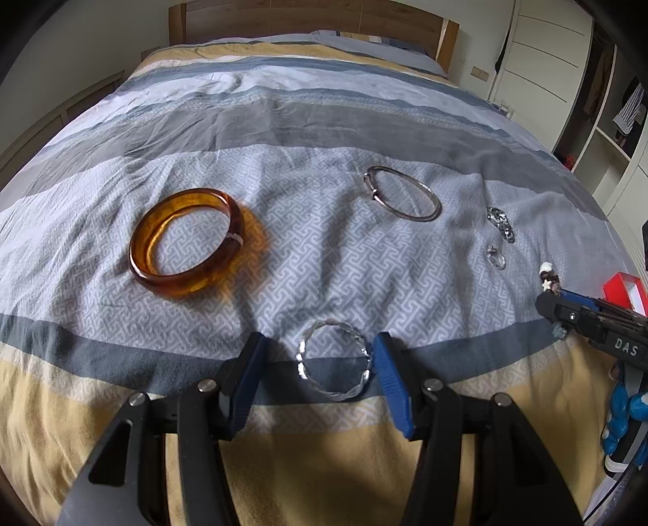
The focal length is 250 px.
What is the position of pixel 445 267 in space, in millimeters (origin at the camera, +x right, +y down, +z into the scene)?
(78, -3, 142)

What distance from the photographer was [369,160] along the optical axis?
0.21 m

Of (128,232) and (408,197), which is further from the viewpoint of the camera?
(408,197)

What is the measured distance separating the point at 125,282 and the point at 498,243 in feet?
0.89

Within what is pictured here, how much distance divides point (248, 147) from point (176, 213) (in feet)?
0.32

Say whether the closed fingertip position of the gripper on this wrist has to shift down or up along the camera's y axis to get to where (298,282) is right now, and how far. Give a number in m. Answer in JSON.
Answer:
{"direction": "up", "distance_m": 0.030}

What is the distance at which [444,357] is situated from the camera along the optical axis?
108mm

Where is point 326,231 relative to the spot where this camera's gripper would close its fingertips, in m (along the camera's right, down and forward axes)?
(0.004, -0.059, 0.016)

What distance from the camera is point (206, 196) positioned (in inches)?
5.65

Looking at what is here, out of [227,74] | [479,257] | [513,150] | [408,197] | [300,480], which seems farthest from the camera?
[227,74]

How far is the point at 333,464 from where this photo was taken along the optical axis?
7.9 centimetres

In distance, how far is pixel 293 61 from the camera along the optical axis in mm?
639

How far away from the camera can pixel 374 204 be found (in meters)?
0.17

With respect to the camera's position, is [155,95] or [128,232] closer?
[128,232]

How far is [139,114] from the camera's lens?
11.17 inches

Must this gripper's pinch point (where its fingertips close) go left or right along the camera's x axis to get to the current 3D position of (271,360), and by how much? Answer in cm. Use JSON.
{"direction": "left", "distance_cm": 2.1}

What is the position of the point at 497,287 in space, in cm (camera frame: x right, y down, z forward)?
(12.3, 1.0, 14.2)

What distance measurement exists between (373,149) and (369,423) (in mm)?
232

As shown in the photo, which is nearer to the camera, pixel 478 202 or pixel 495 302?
pixel 495 302

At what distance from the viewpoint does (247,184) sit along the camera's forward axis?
166 mm

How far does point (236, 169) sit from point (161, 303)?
0.12 meters

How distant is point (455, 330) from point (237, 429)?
0.11 metres

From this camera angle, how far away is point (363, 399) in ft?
0.32

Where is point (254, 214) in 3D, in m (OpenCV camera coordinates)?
(-0.041, -0.037, 0.149)

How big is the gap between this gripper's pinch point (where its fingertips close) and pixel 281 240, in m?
0.06

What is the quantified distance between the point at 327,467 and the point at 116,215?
205mm

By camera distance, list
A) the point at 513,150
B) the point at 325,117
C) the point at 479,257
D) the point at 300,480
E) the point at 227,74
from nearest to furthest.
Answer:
the point at 300,480
the point at 479,257
the point at 325,117
the point at 513,150
the point at 227,74
